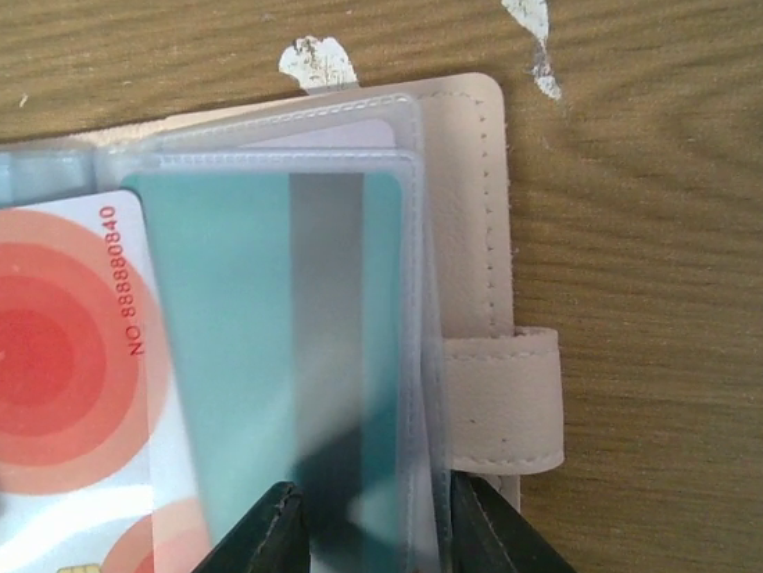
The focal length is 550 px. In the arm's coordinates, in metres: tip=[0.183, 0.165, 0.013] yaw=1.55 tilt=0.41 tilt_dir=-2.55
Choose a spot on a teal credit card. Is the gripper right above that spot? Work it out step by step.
Teal credit card: at (279, 274)
Where the gripper would land: (380, 510)
Offset right in the image: about -0.014 m
Offset up in the image: about 0.042 m
Image right, in the arm's axes = (cos(yaw), sin(yaw)) = (cos(1.55), sin(1.55)) = (0.021, 1.000)
Image up, in the arm's axes = (-sin(yaw), cos(yaw)) = (-1.000, 0.021)
Move = offset right * image right + offset up * image up = -0.014 * (0.021, 1.000) + 0.042 * (-1.000, 0.021) = (-0.042, -0.013) m
Target = tip + move = (0.183, 0.165) + (-0.042, -0.013) = (0.141, 0.152) m
Length of the move = sqrt((-0.042)^2 + (-0.013)^2) = 0.044 m
Lined up (within 0.02 m)? 0.044 >= 0.02, so no
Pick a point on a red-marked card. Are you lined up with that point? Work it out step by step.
Red-marked card: at (57, 408)
Where the gripper would land: (380, 510)
Offset right in the image: about -0.060 m
Offset up in the image: about 0.017 m
Image right, in the arm's axes = (cos(yaw), sin(yaw)) = (cos(1.55), sin(1.55)) = (0.021, 1.000)
Image up, in the arm's axes = (-sin(yaw), cos(yaw)) = (-1.000, 0.021)
Move = offset right * image right + offset up * image up = -0.060 * (0.021, 1.000) + 0.017 * (-1.000, 0.021) = (-0.018, -0.060) m
Target = tip + move = (0.183, 0.165) + (-0.018, -0.060) = (0.165, 0.105) m
Length of the move = sqrt((-0.018)^2 + (-0.060)^2) = 0.063 m
Lined up (within 0.02 m)? 0.063 >= 0.02, so no
